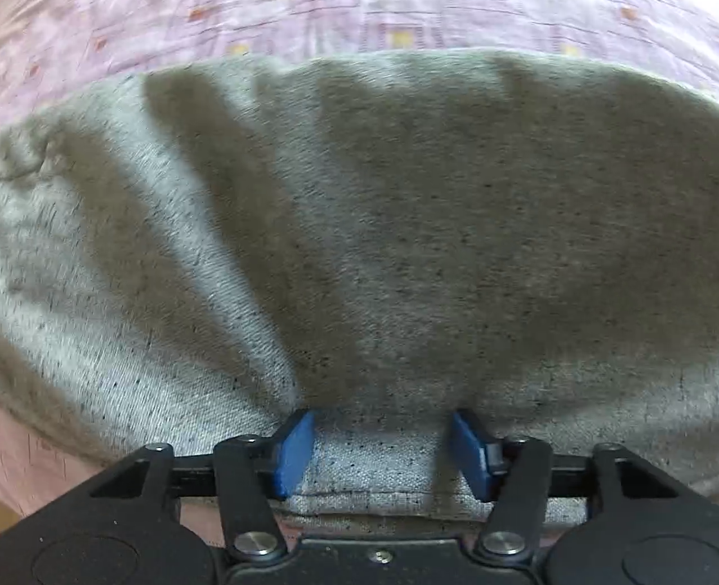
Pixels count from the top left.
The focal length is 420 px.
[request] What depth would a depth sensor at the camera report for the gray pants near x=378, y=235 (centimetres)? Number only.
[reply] 13.6
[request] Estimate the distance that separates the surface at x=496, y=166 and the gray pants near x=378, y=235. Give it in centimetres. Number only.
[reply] 4.5
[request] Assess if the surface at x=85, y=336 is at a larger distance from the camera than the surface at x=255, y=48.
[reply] No.
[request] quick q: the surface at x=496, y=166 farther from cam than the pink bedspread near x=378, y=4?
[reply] No.
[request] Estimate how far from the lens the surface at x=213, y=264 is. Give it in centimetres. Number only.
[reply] 14.1
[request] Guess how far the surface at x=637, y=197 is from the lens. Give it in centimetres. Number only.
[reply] 11.7
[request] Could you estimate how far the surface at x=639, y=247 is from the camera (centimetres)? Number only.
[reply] 12.0
